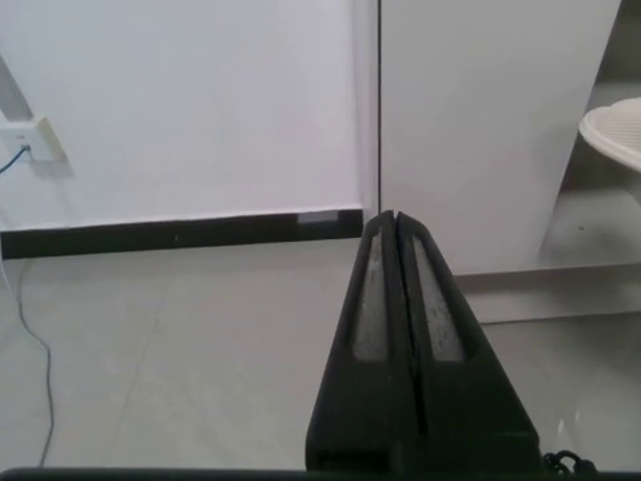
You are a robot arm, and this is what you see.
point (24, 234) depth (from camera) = 96.6 centimeters
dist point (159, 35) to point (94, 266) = 51.1 centimeters
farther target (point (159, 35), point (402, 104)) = Point (159, 35)
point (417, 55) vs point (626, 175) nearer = Point (417, 55)
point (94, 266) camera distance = 97.7 centimeters
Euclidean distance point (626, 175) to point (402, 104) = 55.1 centimeters
